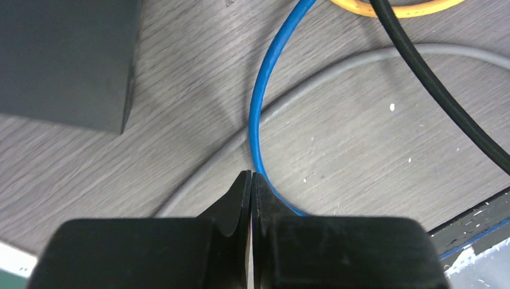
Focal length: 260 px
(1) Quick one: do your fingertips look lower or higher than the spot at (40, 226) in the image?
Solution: higher
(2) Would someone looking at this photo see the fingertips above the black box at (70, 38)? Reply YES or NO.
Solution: NO
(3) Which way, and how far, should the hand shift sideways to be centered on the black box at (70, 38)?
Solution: 0.065 metres to the left
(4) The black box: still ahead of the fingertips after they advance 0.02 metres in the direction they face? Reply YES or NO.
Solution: NO
